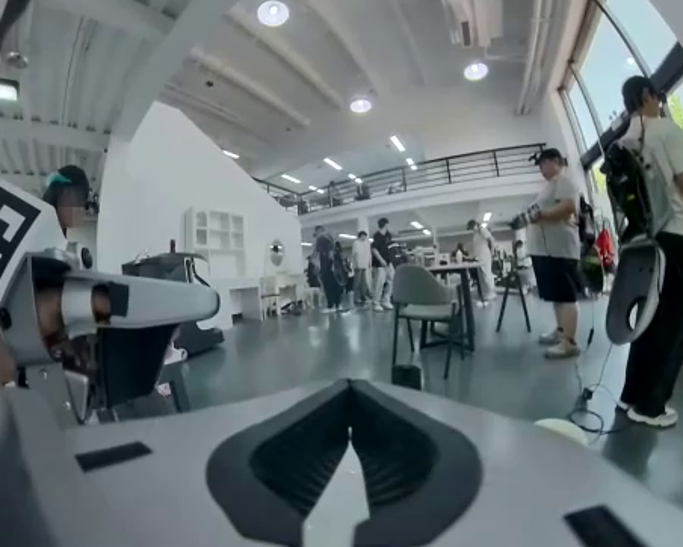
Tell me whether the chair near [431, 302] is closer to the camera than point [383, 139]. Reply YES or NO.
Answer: YES
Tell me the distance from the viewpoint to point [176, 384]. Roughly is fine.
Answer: 0.8 m
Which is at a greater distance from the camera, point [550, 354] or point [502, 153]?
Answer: point [502, 153]
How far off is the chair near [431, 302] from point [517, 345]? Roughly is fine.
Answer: 1.2 m
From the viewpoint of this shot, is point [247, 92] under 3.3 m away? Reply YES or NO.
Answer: NO
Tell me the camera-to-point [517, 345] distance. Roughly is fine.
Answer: 1.7 m
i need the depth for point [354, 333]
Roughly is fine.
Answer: 2.8 m
